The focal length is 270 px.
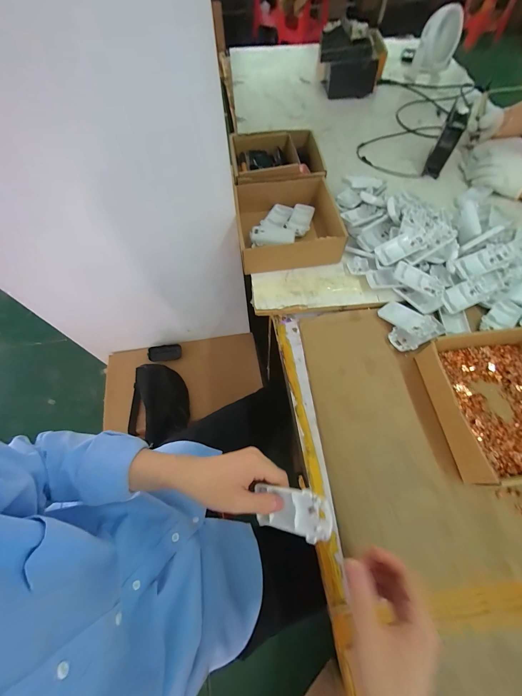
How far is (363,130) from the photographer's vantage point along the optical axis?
2.661 ft

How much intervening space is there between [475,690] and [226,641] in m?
0.329

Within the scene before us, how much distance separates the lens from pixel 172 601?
0.365 metres

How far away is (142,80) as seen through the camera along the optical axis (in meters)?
0.293

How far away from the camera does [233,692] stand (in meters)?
0.872

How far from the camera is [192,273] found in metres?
0.688

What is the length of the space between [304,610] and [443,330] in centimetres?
57.2

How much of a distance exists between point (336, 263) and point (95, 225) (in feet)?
1.584

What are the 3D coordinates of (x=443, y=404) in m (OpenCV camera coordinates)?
(0.284, 0.088, 0.425)

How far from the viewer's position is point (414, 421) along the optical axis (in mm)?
443

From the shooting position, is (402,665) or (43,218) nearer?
(402,665)

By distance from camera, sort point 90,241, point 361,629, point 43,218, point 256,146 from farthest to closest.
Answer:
point 256,146 > point 90,241 > point 43,218 > point 361,629

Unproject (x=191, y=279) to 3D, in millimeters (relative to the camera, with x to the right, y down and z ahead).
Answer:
(-178, -177, 704)

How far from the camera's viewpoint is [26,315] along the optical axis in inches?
51.55

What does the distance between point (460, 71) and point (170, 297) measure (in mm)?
1242

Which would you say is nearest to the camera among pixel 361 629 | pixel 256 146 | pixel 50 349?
pixel 361 629

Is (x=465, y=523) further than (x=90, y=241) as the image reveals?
No

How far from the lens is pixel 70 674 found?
9.17 inches

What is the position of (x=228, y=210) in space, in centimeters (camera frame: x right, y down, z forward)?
(-6.5, -27.5, 54.6)

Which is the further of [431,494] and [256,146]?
[256,146]

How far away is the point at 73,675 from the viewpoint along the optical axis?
23.5 cm

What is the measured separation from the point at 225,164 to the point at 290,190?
19.9cm

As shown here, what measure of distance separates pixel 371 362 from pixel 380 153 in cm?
63.2
